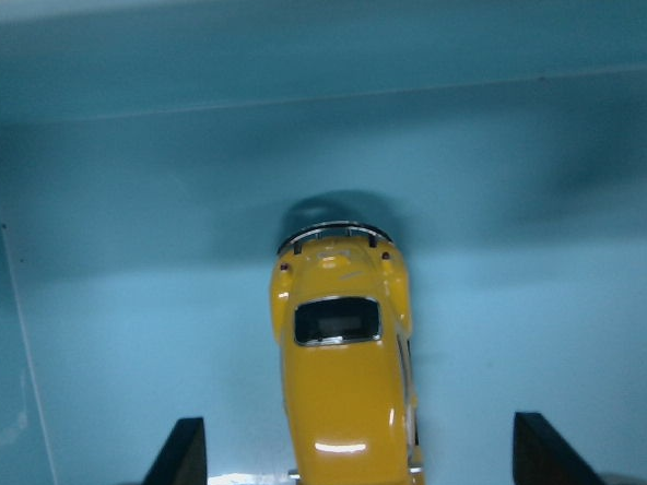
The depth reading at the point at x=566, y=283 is 18.0 cm.
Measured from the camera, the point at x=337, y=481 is 15.2 cm away.
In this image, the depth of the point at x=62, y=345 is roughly 20.0 cm.
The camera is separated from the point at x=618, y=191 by 17.3 cm.
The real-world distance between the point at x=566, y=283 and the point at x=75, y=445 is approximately 20.3 cm.
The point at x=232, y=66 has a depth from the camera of 12.4 cm.
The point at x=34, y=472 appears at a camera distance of 20.2 cm.
